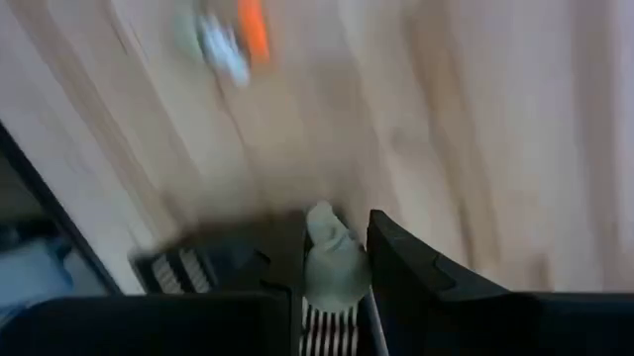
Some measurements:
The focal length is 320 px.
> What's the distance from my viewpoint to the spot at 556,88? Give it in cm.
~17.9 cm.
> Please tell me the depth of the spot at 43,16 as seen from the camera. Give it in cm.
~21.2 cm.
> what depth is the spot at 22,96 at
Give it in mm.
~239 mm.
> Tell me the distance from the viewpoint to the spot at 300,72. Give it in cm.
~19.9 cm.
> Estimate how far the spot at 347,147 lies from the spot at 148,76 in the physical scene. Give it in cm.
~14.2 cm.
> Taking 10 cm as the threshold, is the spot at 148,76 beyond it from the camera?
Yes.
